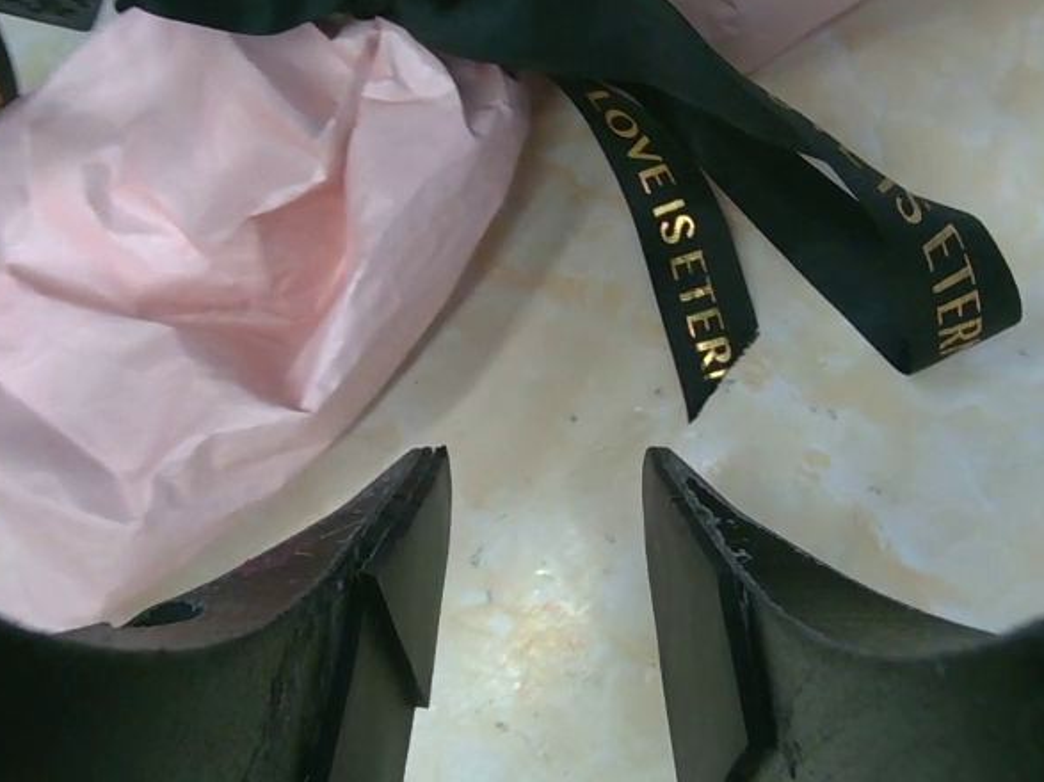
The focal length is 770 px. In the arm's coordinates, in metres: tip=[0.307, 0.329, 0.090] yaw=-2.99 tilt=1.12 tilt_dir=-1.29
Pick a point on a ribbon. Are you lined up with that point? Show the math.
Ribbon: pixel (568, 22)
Going straight down, the gripper lands at: (611, 490)
Offset right in the image: about 0.006 m (measured parallel to the ground, though from here the point appears left of the landing spot)
Offset up in the image: about 0.098 m
Image right, in the arm's axes = (cos(yaw), sin(yaw)) = (cos(-2.99), sin(-2.99)) = (-0.989, -0.151)
Image up, in the arm's axes = (-sin(yaw), cos(yaw)) = (0.151, -0.989)
Move = offset right * image right + offset up * image up = 0.006 * (-0.989, -0.151) + 0.098 * (0.151, -0.989) = (0.009, -0.098) m
New position = tip + move = (0.307, 0.329) + (0.009, -0.098) = (0.316, 0.231) m
Length of the move = sqrt(0.009^2 + (-0.098)^2) = 0.098 m
Lined up (within 0.02 m)? 0.098 >= 0.02, so no
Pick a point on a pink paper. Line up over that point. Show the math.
Pink paper: pixel (128, 306)
Going straight down, the gripper lands at: (611, 490)
Offset right in the image: about -0.128 m
Offset up in the image: about 0.050 m
Image right, in the arm's axes = (cos(yaw), sin(yaw)) = (cos(-2.99), sin(-2.99)) = (-0.989, -0.151)
Image up, in the arm's axes = (-sin(yaw), cos(yaw)) = (0.151, -0.989)
Move = offset right * image right + offset up * image up = -0.128 * (-0.989, -0.151) + 0.050 * (0.151, -0.989) = (0.134, -0.030) m
New position = tip + move = (0.307, 0.329) + (0.134, -0.030) = (0.441, 0.299) m
Length of the move = sqrt(0.134^2 + (-0.030)^2) = 0.137 m
Lined up before moving (within 0.02 m)? 0.137 >= 0.02, so no
